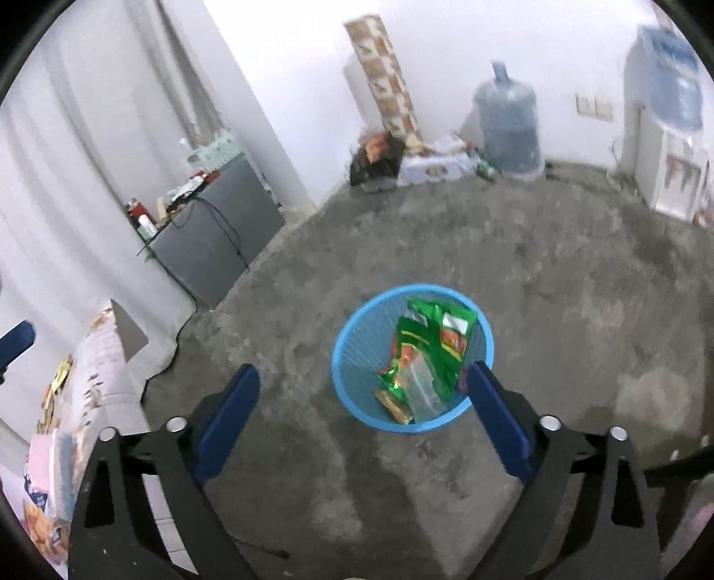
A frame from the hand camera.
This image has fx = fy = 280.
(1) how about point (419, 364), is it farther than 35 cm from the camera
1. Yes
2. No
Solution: 1.
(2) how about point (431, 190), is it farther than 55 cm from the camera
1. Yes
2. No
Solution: 1.
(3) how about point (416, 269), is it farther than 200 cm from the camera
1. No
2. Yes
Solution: 1.
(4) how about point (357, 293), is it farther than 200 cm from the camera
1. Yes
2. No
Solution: 2.
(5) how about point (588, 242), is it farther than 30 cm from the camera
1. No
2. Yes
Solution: 2.
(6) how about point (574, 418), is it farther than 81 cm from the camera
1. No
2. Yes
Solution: 1.
